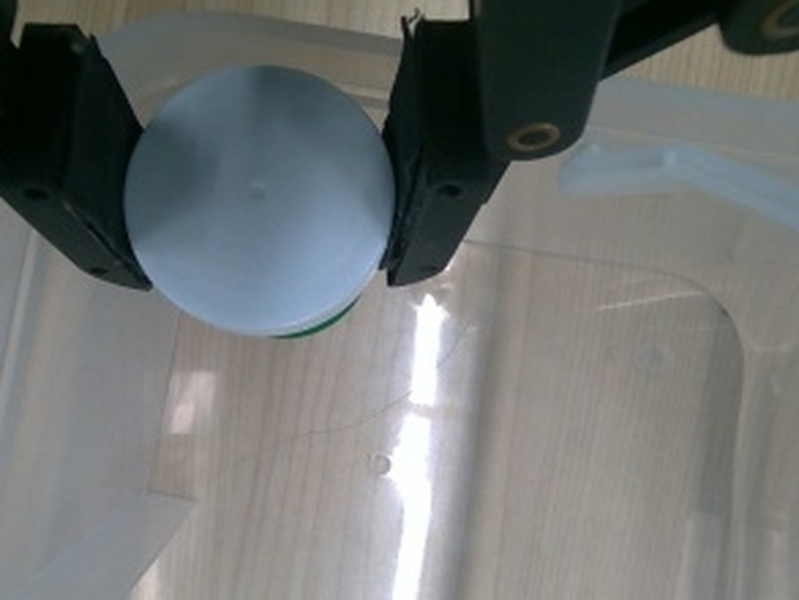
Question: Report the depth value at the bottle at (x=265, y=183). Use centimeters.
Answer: 8.6 cm.

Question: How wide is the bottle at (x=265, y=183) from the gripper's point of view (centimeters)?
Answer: Around 4.0 cm, I'd say.

